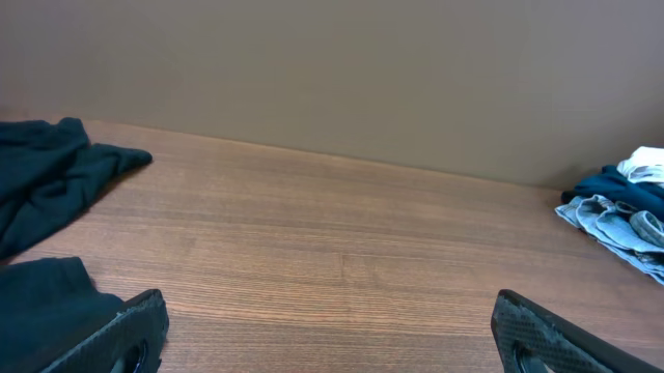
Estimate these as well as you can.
How far left/right must the TCP travel to sit in line with the black fabric at (52, 300)? (Unit: meters) Digits only. Count right as positive.
Answer:
-0.215
How much approach distance remains between the fingertips and the black fabric at (52, 300)? (Unit: meters) Digits only.
Answer:
0.120
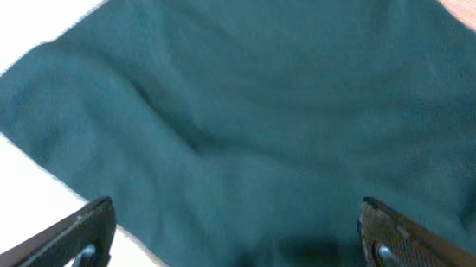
How far left/right must the TCP travel to sit in line with the fabric at (272, 89)? (Unit: meters) Digits only. Use signs: + is right.
Answer:
+0.030
How much approach distance remains between the fingertips and the fabric at (272, 89)? (Unit: meters) Digits only.
Answer:
0.172
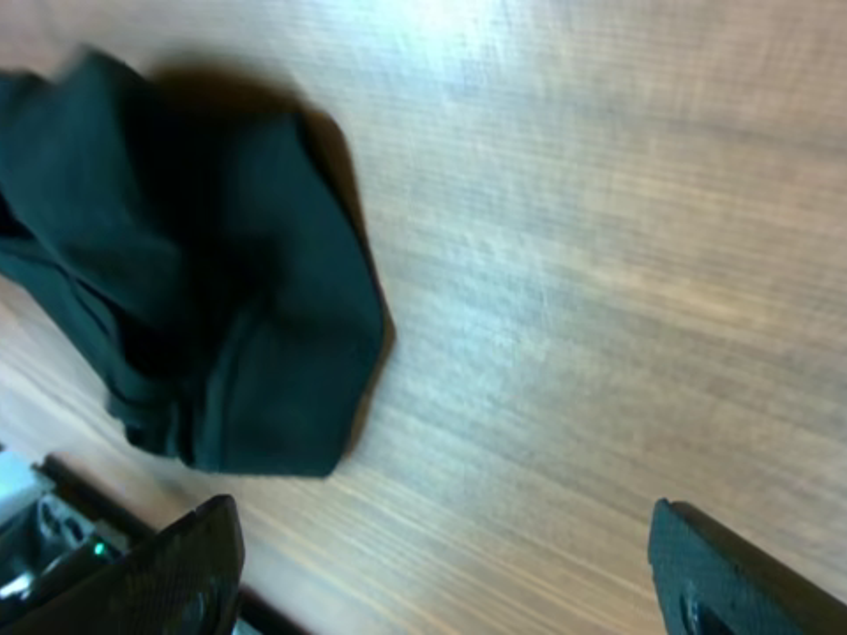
How far left/right must the TCP travel to sit in line with the black fabric at (149, 210)? (Unit: meters) Digits only. Count right as positive.
Answer:
-0.110
How much approach distance remains between the fingertips and the black fabric at (149, 210)? (Unit: meters) Digits only.
Answer:
0.126
